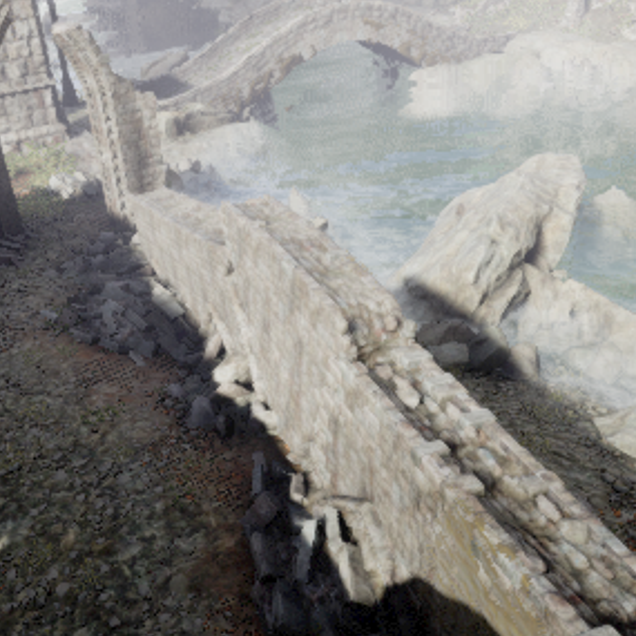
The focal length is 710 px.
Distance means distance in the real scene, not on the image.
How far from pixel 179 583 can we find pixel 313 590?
1639mm

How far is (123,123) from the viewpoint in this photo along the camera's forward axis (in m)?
19.4

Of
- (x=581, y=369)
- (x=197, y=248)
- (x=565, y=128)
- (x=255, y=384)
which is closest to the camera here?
(x=255, y=384)

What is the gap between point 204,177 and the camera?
90.3ft

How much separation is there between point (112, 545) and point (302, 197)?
17.5 meters

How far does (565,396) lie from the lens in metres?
13.9

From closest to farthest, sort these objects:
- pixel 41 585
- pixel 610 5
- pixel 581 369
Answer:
pixel 41 585 < pixel 581 369 < pixel 610 5

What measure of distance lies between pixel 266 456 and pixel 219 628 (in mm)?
3057

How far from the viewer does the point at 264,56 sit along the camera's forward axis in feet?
111

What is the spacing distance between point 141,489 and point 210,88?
2688 centimetres

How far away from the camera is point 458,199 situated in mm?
21616

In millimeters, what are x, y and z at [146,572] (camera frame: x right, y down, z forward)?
(-2090, 3091, 8156)

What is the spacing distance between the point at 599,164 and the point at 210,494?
24.2m

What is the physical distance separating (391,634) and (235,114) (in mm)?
29717

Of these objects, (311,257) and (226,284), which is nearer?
(311,257)

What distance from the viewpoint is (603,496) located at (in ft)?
32.8

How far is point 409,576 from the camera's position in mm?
6881

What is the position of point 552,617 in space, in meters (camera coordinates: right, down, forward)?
(1.53, 2.01, 4.88)

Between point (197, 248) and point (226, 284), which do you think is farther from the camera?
point (197, 248)

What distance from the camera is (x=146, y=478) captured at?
9.68 meters

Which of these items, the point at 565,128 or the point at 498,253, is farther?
the point at 565,128

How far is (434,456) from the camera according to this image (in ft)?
20.2

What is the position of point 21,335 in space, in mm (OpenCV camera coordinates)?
(-6114, 351, 13939)
